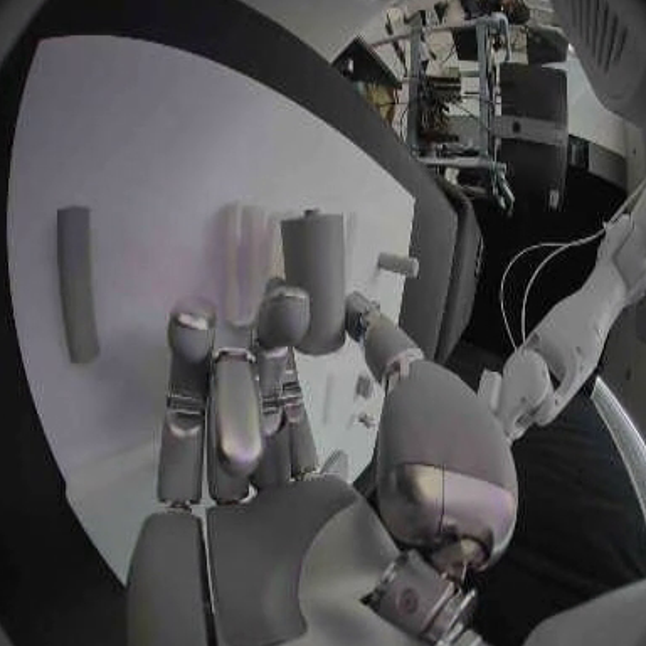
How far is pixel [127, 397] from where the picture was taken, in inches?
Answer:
3.5 in
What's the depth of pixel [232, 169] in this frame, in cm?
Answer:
11.0 cm
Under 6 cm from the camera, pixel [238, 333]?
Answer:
Nope
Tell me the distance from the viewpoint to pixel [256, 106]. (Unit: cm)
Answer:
11.0 cm
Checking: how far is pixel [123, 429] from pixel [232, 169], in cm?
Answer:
12.9 cm
